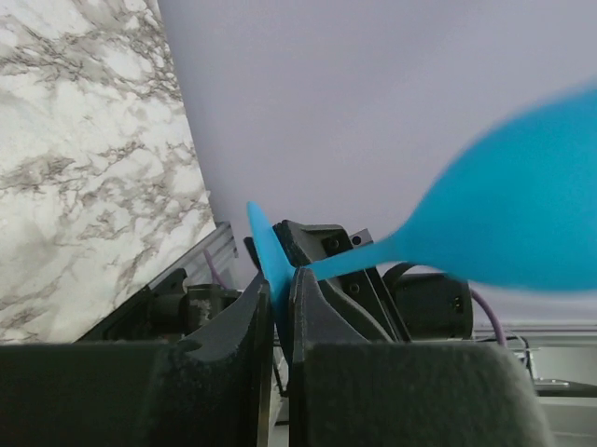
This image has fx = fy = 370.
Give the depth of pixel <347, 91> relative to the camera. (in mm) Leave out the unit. 674
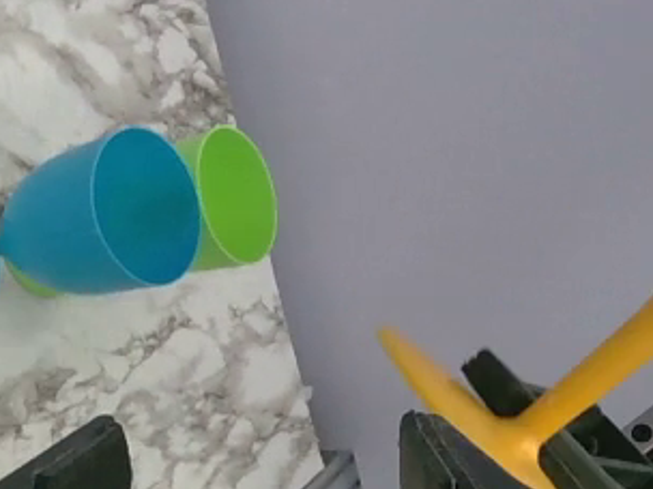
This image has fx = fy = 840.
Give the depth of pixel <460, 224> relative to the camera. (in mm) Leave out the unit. 798
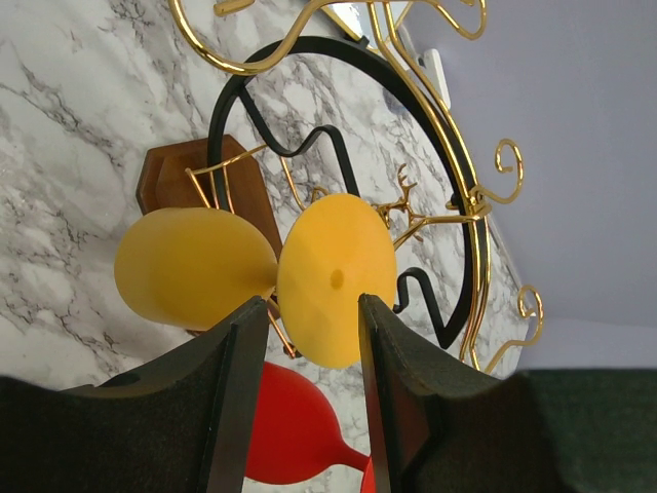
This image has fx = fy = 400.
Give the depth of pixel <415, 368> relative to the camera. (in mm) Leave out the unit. 78
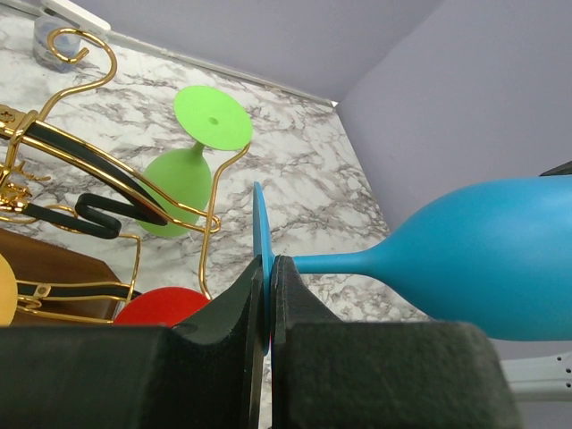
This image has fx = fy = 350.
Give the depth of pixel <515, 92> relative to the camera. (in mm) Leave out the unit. 749
